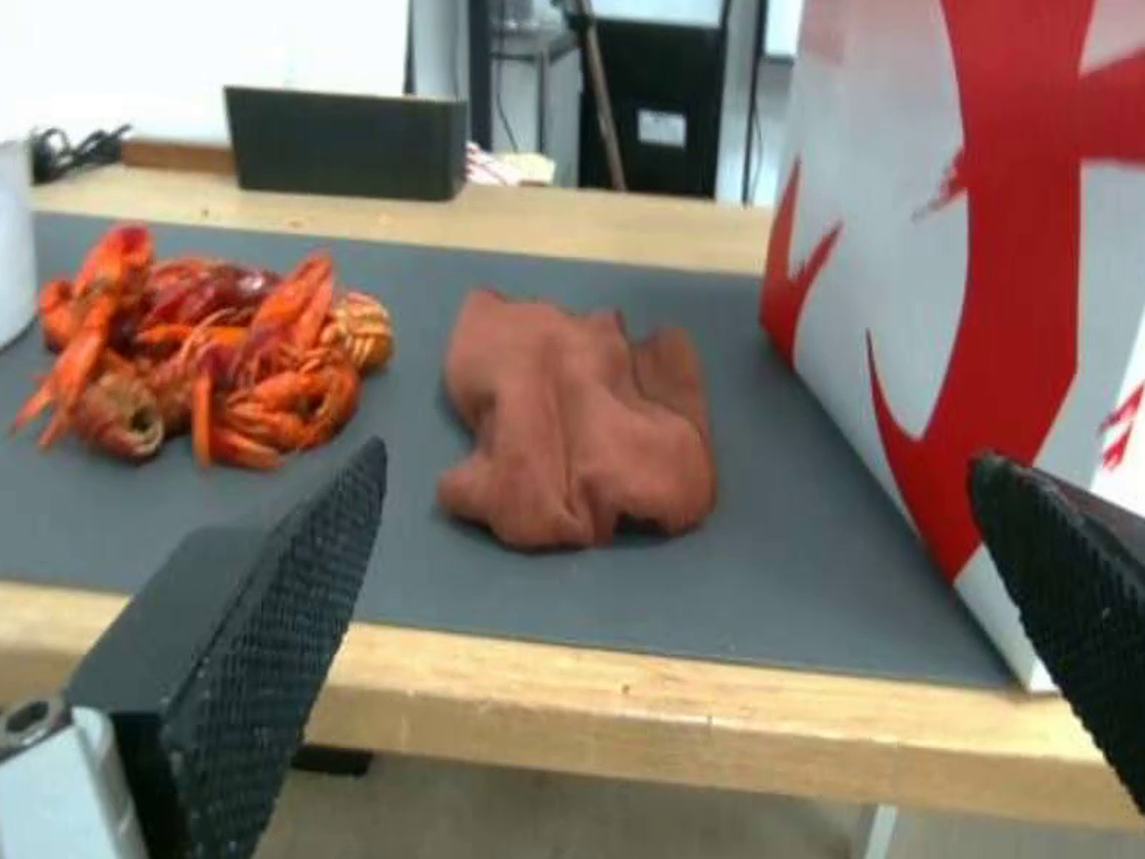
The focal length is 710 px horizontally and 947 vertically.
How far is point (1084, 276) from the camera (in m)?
0.22
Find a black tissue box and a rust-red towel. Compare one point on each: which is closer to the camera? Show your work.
Black tissue box: at (298, 142), depth ≈ 74.1 cm
Rust-red towel: at (590, 422), depth ≈ 32.0 cm
Comparison: 32.0 < 74.1
Answer: rust-red towel
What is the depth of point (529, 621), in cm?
26.2
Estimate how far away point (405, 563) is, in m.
0.28
